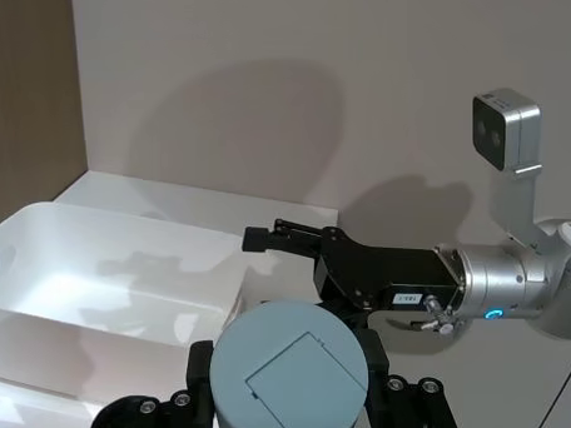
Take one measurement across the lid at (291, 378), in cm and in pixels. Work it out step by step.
Real span ≈ 5.0 cm
Opposite edges: (211, 386), (367, 371)
Span in the image = sqrt((367 - 211)^2 + (386 - 371)^2) = 157 px
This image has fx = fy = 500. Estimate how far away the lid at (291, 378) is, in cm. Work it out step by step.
Distance = focal length * real span / span in the image = 500 * 5.0 / 157 = 15.9 cm
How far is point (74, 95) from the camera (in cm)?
89.0
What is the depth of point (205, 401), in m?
0.16
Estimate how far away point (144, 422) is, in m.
0.15
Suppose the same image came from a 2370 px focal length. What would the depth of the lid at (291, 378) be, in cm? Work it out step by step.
Distance = focal length * real span / span in the image = 2370 * 5.0 / 157 = 75.5 cm
